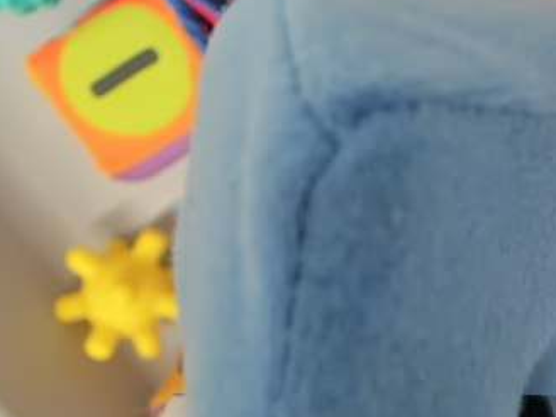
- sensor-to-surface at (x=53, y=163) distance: 54 centimeters
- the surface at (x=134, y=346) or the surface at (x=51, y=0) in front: the surface at (x=51, y=0)
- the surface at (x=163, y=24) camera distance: 42 centimeters
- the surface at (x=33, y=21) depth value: 51 centimeters
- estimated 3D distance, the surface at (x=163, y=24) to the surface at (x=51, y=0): 8 centimeters
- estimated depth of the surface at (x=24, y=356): 50 centimeters
